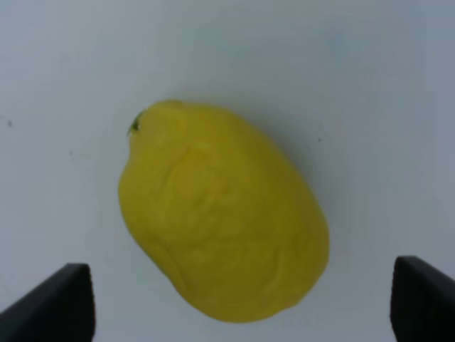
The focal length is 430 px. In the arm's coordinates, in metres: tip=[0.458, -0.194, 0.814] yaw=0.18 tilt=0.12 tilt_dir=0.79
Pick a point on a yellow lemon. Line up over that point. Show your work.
Yellow lemon: at (221, 214)
Where the gripper would land: (226, 237)
Offset right in the picture: about -0.002 m
Offset up in the picture: about 0.006 m
Picture right, in the arm's axes = (cos(yaw), sin(yaw)) = (cos(0.18), sin(0.18)) = (0.984, 0.179)
Picture up, in the arm's axes = (-sin(yaw), cos(yaw)) = (-0.179, 0.984)
Move = offset right * picture right + offset up * picture up = -0.002 * (0.984, 0.179) + 0.006 * (-0.179, 0.984) = (-0.003, 0.006) m
Target = tip + move = (0.458, -0.194) + (-0.003, 0.006) = (0.455, -0.188) m
Distance to move = sqrt((-0.003)^2 + 0.006^2) = 0.007 m
Lined up before the move (within 0.02 m)? 0.007 < 0.02, so yes
